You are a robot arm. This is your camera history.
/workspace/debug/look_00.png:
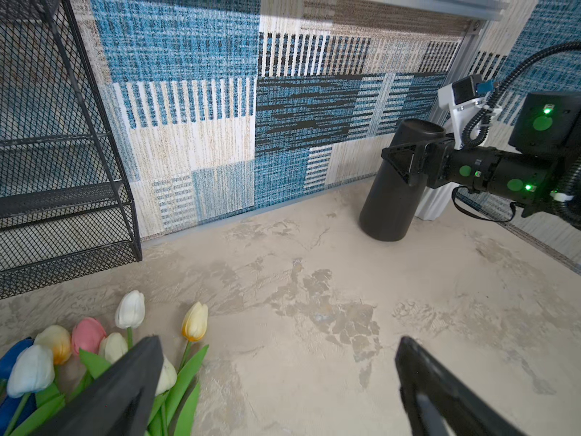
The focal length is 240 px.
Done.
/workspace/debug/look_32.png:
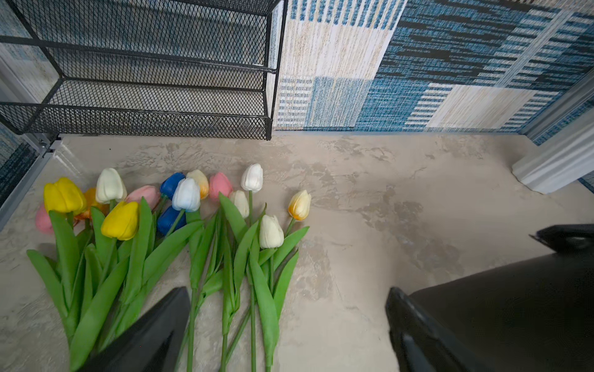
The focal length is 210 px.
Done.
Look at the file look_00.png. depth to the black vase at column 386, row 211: 19.2 in
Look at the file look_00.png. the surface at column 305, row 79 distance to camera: 18.2 in
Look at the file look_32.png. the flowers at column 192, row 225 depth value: 10.8 in
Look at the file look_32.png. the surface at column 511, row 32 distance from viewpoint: 16.2 in
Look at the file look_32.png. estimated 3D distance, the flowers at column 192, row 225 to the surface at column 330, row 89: 14.2 in
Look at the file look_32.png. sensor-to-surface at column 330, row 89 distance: 17.3 in
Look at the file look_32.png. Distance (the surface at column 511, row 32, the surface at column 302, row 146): 18.2 in
